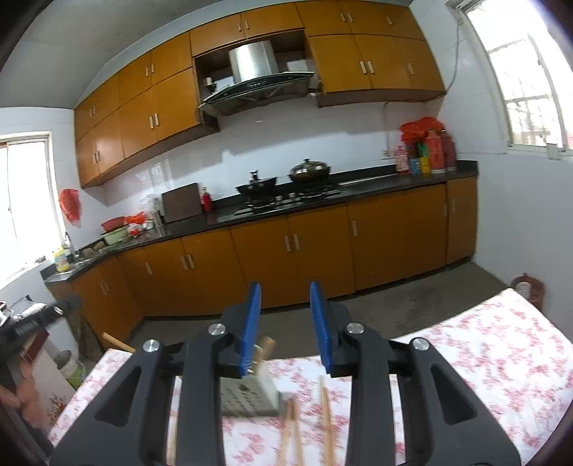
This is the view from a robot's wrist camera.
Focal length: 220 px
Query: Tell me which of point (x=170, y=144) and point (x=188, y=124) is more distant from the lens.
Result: point (x=170, y=144)
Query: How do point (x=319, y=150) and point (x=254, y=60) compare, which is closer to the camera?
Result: point (x=254, y=60)
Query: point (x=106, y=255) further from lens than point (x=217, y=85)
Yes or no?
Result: no
